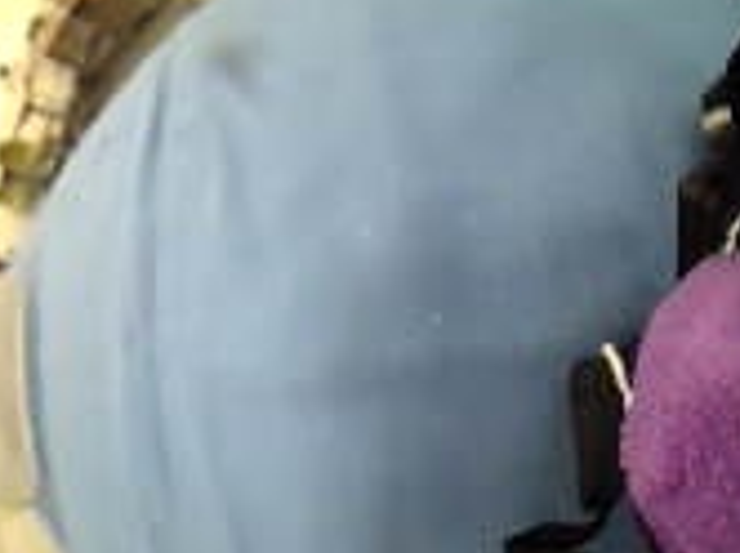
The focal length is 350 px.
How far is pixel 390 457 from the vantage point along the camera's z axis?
0.085m

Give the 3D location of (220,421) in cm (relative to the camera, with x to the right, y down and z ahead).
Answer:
(-5.4, 5.5, 11.5)

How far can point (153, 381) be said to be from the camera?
0.449 ft

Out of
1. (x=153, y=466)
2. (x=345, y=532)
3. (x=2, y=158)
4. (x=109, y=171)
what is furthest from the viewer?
(x=2, y=158)

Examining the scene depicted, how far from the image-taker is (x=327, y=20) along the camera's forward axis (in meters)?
0.112

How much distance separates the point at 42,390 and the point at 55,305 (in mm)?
113

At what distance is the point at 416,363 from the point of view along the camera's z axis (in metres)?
0.086

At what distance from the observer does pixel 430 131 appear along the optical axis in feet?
0.297

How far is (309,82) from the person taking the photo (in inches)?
4.41

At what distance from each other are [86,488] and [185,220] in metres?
0.230

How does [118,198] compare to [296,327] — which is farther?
[118,198]

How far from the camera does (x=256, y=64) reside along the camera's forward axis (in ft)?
0.416

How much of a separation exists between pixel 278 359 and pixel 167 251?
83 mm

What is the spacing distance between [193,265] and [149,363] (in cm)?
5.8

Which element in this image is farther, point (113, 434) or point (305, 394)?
point (113, 434)

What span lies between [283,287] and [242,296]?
0.063ft

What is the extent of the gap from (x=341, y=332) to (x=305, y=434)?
0.034 m

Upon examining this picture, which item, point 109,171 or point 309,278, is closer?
point 309,278

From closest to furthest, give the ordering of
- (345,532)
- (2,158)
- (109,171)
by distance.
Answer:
(345,532)
(109,171)
(2,158)

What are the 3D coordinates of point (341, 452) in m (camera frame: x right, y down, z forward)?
(-0.007, 0.050, 0.091)

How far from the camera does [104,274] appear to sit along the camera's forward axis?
172 mm

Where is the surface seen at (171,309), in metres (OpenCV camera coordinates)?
(-0.086, 0.015, 0.135)

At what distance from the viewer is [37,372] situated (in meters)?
0.257
